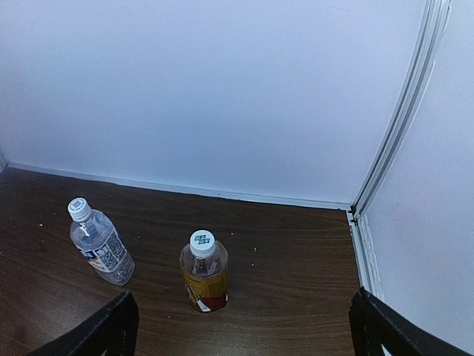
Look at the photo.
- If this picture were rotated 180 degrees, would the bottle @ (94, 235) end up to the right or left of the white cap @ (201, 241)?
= right
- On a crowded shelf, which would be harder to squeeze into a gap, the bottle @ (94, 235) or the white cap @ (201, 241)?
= the bottle
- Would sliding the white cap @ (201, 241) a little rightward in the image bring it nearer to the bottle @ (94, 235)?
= no
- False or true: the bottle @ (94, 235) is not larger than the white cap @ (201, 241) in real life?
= false
